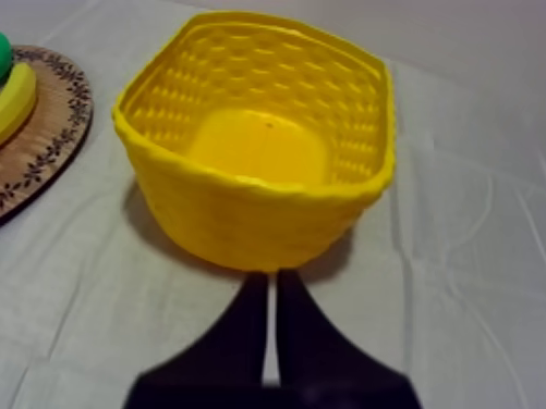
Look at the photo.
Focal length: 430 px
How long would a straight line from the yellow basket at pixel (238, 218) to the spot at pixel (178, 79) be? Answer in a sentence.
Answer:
The 3D distance between the yellow basket at pixel (238, 218) and the spot at pixel (178, 79) comes to 161 millimetres.
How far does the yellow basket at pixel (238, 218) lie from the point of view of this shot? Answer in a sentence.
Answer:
The distance from the camera to the yellow basket at pixel (238, 218) is 239 millimetres.
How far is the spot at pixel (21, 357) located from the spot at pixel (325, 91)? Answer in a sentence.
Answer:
The actual distance between the spot at pixel (21, 357) and the spot at pixel (325, 91) is close to 346 millimetres.
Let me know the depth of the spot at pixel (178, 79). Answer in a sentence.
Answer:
The spot at pixel (178, 79) appears at a camera distance of 338 millimetres.
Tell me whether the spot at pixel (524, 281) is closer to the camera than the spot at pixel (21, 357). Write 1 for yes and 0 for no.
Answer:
0
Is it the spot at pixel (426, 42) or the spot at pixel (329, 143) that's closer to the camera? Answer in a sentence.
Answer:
Of the spot at pixel (426, 42) and the spot at pixel (329, 143), the one in front from the camera's view is the spot at pixel (329, 143).
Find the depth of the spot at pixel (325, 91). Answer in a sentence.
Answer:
From the lens, the spot at pixel (325, 91) is about 400 millimetres away.
